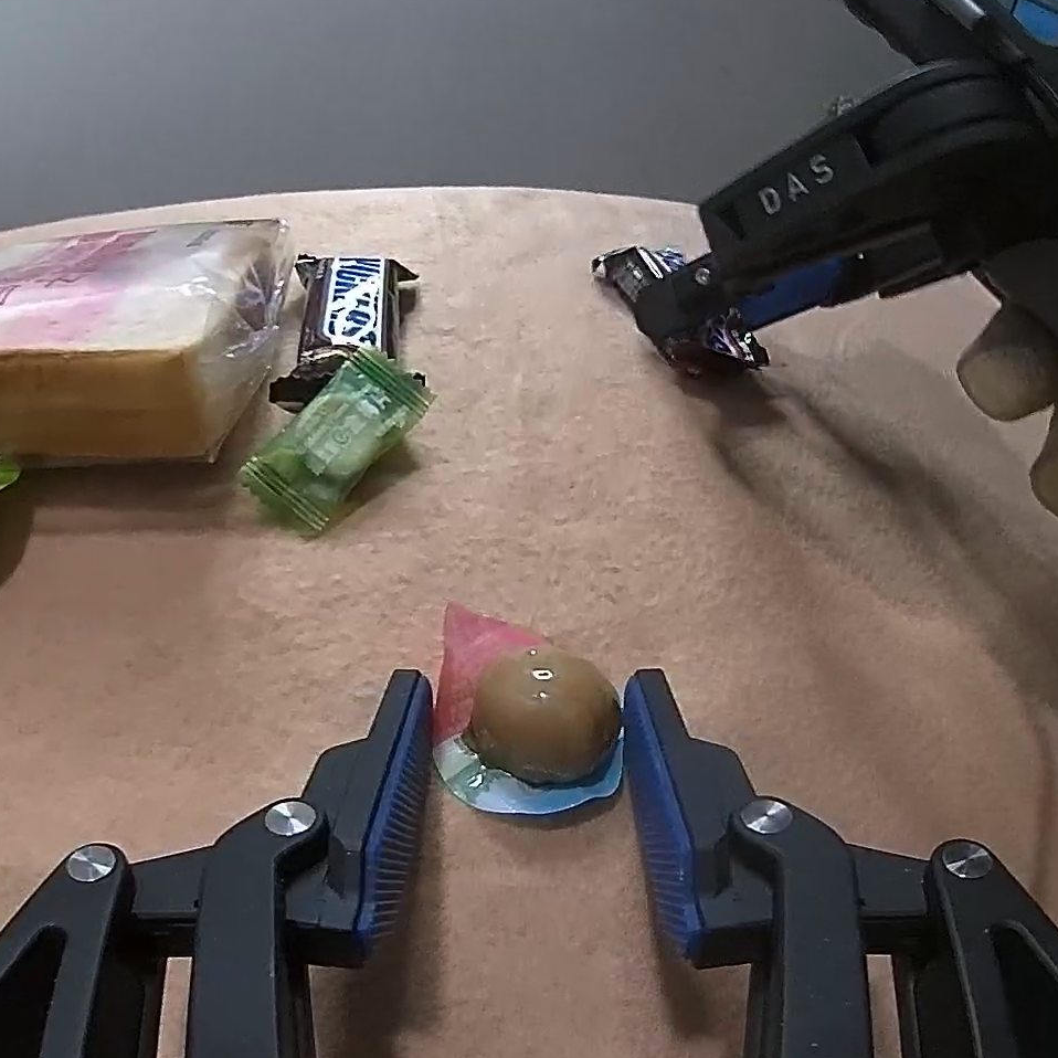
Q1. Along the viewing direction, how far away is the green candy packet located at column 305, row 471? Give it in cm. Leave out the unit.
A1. 15.3

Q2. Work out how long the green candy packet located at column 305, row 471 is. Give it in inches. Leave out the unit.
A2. 1.8

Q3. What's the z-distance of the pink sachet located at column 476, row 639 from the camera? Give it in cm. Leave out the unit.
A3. 14.0

